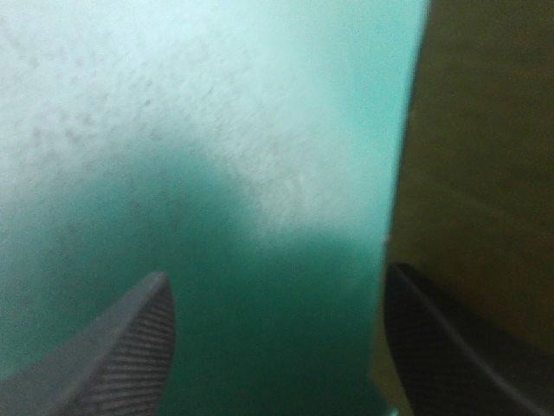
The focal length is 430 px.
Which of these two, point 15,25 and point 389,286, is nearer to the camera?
point 389,286

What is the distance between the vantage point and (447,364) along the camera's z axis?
0.082 metres

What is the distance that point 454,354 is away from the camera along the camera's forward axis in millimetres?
79

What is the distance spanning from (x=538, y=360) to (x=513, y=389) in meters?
0.013

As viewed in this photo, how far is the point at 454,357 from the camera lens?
0.079 m

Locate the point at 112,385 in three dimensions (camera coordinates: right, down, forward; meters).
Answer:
(-0.029, 0.036, 0.079)

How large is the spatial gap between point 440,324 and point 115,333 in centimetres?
6.4

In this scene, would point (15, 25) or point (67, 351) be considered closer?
point (67, 351)

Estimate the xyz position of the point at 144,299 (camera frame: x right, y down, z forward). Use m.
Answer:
(-0.029, 0.026, 0.099)

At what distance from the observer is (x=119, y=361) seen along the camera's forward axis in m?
0.083

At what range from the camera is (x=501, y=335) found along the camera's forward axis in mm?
80

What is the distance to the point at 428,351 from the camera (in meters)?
0.092

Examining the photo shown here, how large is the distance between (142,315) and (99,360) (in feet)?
0.065

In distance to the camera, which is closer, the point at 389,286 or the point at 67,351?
the point at 67,351

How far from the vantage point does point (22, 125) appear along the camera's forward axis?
0.248 metres

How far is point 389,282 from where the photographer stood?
0.112 meters

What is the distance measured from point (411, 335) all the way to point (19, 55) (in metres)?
0.259
